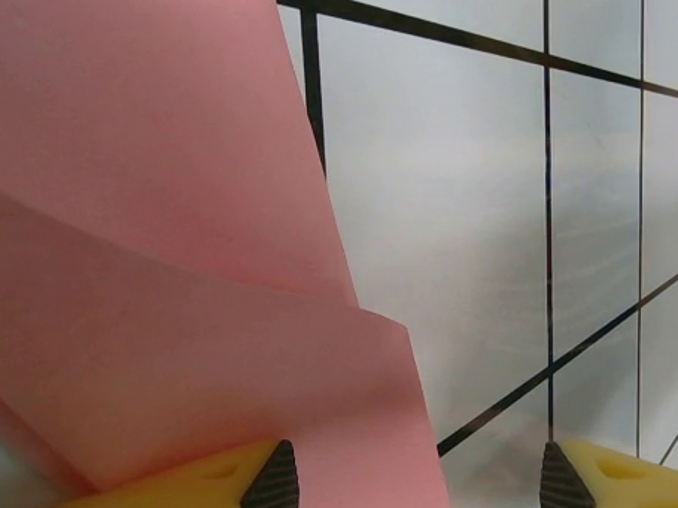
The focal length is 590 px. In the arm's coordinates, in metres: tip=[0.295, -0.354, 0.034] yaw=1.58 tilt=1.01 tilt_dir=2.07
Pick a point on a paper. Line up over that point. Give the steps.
Paper: at (146, 309)
Where the gripper would land: (324, 438)
Gap right in the picture ≈ -0.032 m
Gap up in the picture ≈ 0.027 m
Picture right, in the arm's axes = (cos(yaw), sin(yaw)) = (cos(1.58), sin(1.58)) = (-0.009, 1.000)
Picture up, in the arm's axes = (-sin(yaw), cos(yaw)) = (-1.000, -0.009)
Move = gap right · picture right + gap up · picture up = -0.032 · (-0.009, 1.000) + 0.027 · (-1.000, -0.009) = (-0.027, -0.032) m
Goal = tip + move = (0.295, -0.354) + (-0.027, -0.032) = (0.268, -0.386) m
Distance to move = √((-0.027)² + (-0.032)²) = 0.042 m
Already lined up (within 0.02 m)? 0.042 ≥ 0.02, so no
